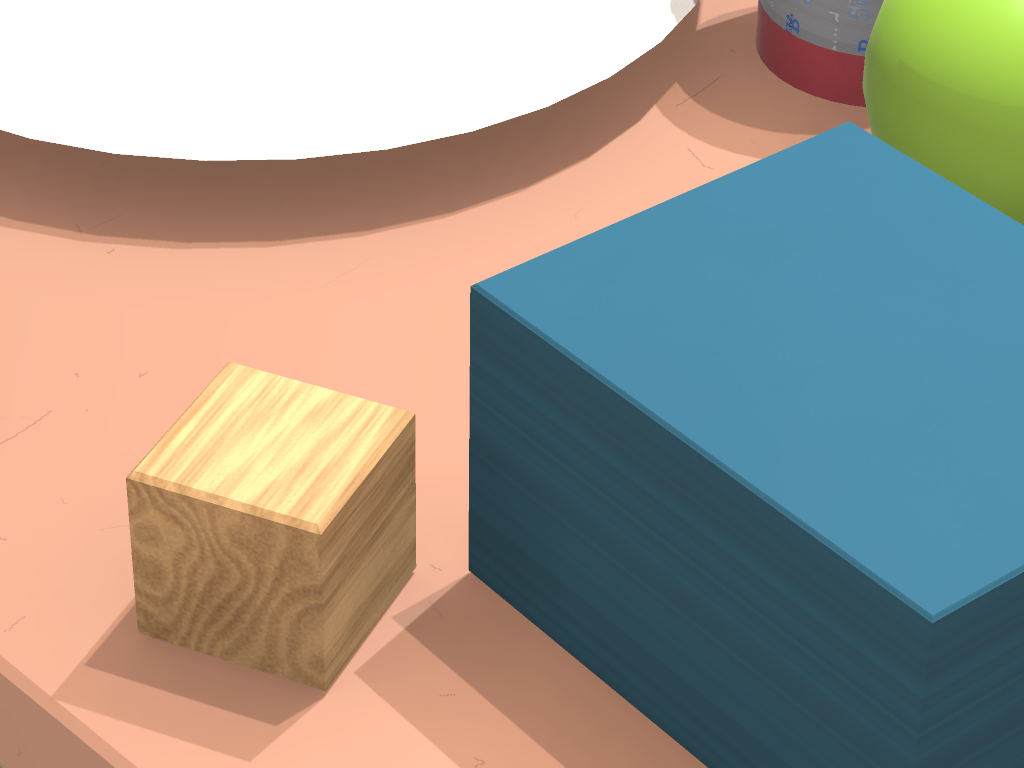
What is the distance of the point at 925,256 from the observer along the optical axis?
0.603 meters

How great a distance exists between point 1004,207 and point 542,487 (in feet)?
0.540

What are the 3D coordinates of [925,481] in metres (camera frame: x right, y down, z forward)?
(0.074, 0.017, 0.544)

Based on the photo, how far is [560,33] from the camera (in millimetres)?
798

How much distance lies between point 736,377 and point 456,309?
15.6 centimetres

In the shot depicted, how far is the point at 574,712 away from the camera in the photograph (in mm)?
602

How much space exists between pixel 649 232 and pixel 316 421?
76 mm

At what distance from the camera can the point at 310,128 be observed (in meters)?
0.755

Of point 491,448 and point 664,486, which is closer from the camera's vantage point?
point 664,486

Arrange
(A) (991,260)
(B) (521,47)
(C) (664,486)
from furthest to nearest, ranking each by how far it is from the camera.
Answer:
(B) (521,47) > (A) (991,260) > (C) (664,486)

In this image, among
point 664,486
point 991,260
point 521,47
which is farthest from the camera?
point 521,47

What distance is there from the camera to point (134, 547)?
0.604 m

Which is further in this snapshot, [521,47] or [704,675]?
[521,47]

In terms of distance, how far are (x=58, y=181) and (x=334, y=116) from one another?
2.79 inches

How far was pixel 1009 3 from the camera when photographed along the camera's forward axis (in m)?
0.695

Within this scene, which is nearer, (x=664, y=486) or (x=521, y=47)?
(x=664, y=486)

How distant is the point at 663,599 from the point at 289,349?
0.502 ft

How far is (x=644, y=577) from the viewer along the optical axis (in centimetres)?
58.2

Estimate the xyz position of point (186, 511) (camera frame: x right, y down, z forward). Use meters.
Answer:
(-0.063, 0.025, 0.592)

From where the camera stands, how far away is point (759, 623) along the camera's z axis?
0.556 m

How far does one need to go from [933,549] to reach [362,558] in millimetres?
128

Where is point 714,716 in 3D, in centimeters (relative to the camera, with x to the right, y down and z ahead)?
(3.9, 6.3, 58.0)

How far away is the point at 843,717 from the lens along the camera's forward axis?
545 millimetres
